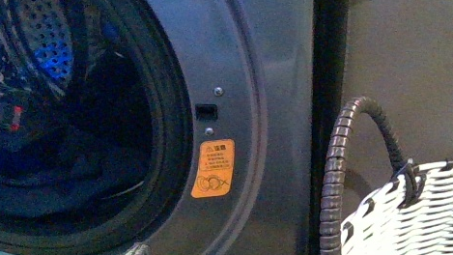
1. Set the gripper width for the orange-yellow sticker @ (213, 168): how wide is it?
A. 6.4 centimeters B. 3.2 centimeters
B
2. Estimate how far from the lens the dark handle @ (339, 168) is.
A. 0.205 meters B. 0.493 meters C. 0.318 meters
A
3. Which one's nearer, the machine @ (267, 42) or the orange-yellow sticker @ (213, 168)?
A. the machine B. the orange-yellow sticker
A
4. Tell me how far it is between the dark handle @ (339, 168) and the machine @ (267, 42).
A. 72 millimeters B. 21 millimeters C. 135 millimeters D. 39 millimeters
C
